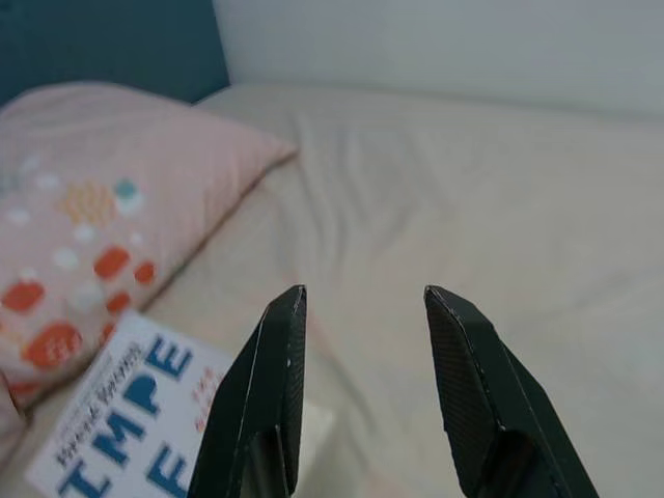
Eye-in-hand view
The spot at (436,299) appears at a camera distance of 10 centimeters.
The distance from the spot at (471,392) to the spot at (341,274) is 39 centimeters.
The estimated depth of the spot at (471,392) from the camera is 8 centimeters.
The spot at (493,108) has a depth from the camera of 80 centimeters.
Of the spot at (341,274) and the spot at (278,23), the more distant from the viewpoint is the spot at (278,23).
